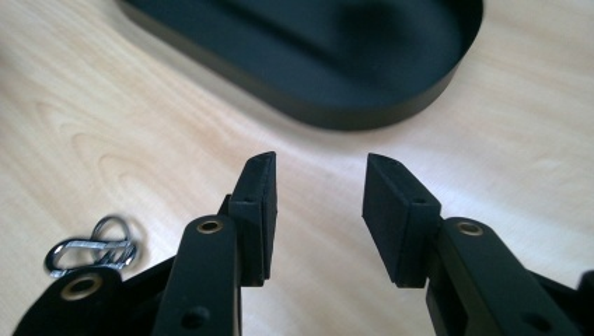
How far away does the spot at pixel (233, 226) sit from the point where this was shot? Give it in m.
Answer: About 0.070 m.
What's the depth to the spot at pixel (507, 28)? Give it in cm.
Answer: About 20.3 cm.
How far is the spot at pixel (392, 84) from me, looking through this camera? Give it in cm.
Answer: About 19.5 cm.
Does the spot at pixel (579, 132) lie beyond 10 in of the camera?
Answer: No.
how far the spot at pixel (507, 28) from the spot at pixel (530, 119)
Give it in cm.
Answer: About 6.9 cm.
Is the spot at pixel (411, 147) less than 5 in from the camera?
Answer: No.
